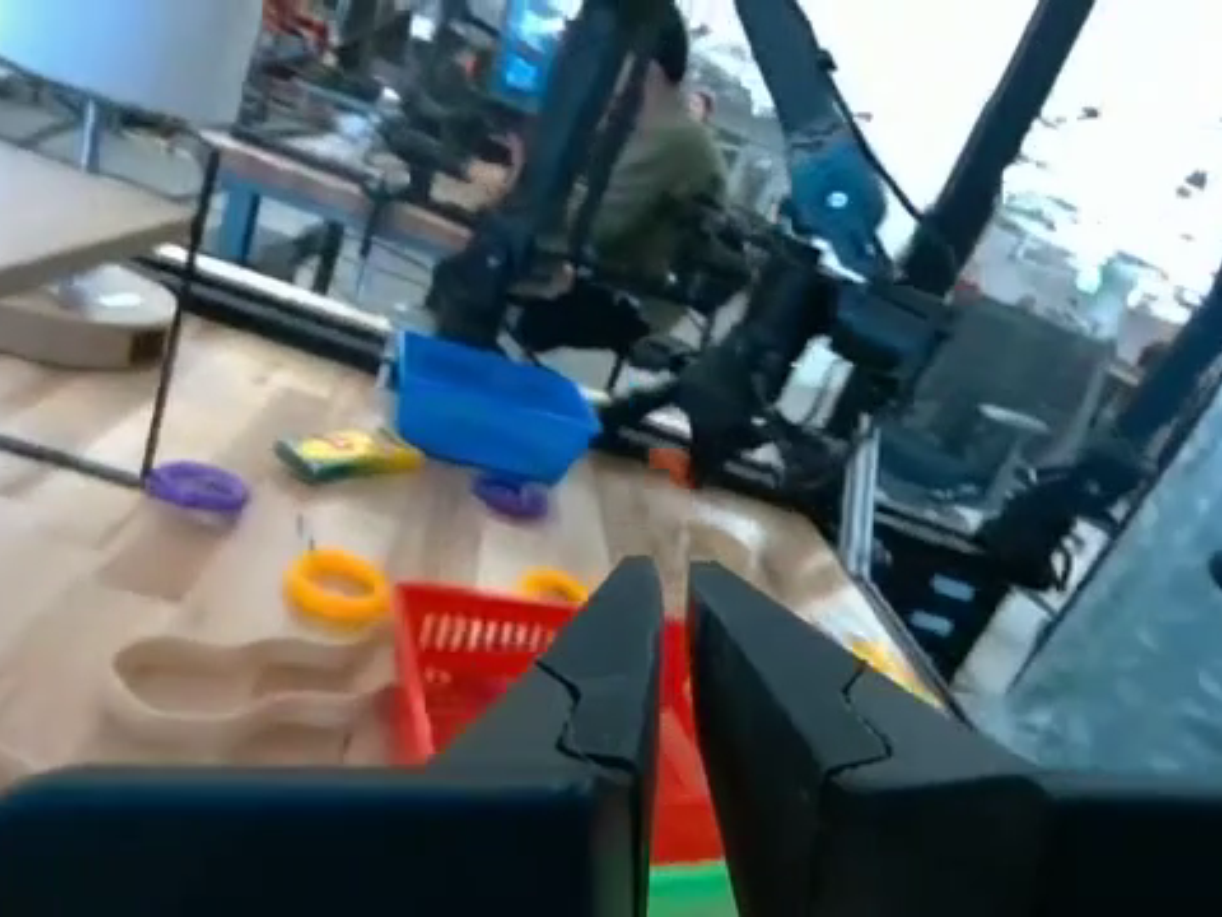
Of the red basket located at (472, 638) and the blue basket located at (495, 416), the camera is closer to the red basket.
The maximum extent of the blue basket located at (495, 416) is roughly 5.6 inches.
